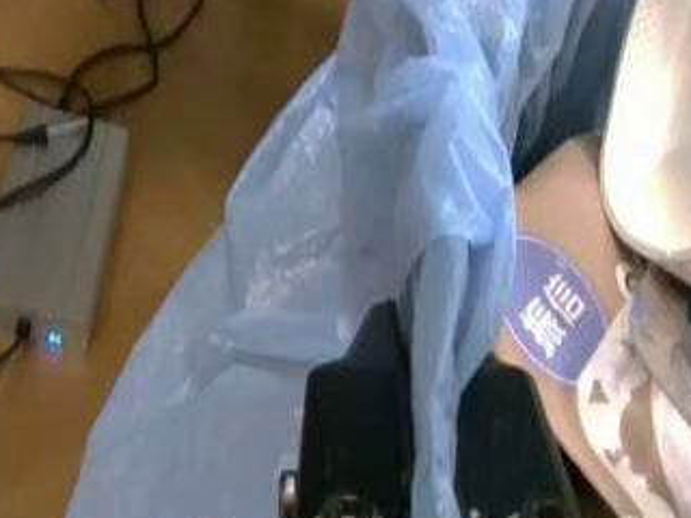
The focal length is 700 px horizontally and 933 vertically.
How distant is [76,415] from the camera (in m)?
0.820

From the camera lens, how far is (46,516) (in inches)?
29.81

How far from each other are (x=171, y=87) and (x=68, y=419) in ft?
1.462

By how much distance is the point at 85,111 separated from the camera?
102.9cm

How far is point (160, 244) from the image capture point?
3.152 feet

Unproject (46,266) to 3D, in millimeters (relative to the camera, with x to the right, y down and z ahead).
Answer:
(-358, 8, 850)

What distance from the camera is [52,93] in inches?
40.47

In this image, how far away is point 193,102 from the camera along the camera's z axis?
1.100 meters

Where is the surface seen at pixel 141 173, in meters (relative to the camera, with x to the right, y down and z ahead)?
(-0.286, -0.088, 1.007)

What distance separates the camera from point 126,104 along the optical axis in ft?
3.475

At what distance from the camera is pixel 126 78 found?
3.551 ft

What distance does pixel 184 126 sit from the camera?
107.1cm

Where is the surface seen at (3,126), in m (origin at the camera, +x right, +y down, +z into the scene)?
(-0.466, -0.134, 0.977)
